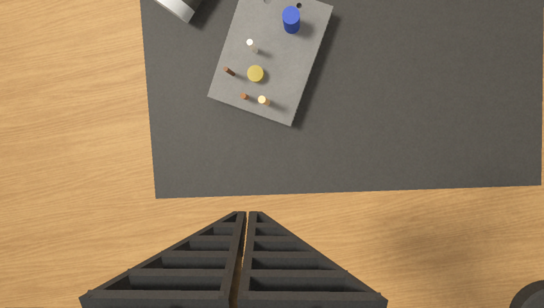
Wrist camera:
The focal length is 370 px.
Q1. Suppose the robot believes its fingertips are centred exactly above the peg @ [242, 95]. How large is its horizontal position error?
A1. 2.9 inches

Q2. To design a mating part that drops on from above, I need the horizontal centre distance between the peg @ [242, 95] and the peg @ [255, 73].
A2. 1.1 inches

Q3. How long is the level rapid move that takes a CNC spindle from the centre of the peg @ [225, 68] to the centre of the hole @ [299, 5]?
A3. 4.1 inches

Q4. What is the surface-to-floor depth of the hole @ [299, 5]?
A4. 0.3 inches

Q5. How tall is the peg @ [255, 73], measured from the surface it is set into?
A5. 0.6 inches

